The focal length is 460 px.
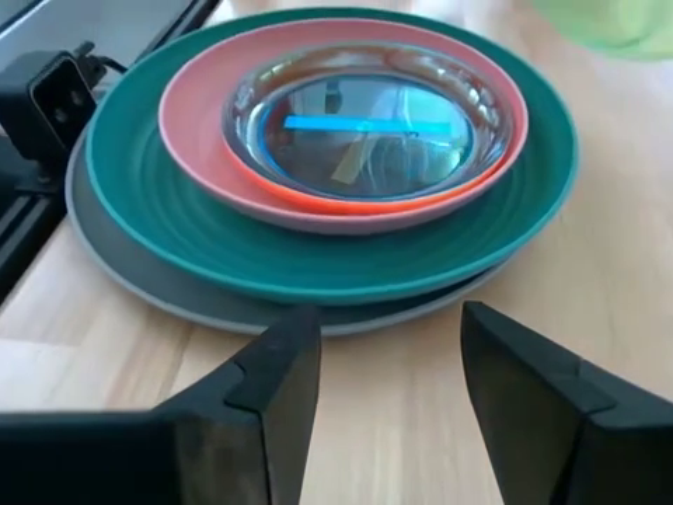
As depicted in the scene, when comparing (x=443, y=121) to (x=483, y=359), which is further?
(x=443, y=121)

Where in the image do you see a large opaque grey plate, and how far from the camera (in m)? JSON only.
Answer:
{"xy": [153, 286], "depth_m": 0.197}

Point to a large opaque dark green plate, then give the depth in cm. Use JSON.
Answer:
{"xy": [181, 211], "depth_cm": 22.9}

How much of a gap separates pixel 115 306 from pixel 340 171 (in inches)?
5.01

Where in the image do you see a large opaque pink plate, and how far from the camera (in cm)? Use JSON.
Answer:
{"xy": [201, 128], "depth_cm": 24.4}

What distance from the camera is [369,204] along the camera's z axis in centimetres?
19.9

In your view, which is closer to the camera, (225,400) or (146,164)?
(225,400)

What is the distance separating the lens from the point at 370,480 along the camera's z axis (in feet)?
0.534

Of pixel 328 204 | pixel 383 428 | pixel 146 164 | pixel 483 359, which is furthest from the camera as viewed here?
pixel 146 164

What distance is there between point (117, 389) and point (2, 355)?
2.21 inches

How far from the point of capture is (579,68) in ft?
1.184

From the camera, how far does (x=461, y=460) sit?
0.166 metres

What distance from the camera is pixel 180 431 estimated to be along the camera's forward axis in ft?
0.120

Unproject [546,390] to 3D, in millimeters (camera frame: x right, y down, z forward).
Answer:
(32, 21, 68)

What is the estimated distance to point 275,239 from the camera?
22.0 cm

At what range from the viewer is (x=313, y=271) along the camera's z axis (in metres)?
0.205

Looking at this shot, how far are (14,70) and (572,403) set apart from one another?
11.57 inches

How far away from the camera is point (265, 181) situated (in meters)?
0.215

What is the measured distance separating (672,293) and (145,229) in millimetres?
250

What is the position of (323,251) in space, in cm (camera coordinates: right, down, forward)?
(-0.6, 0.0, 21.4)
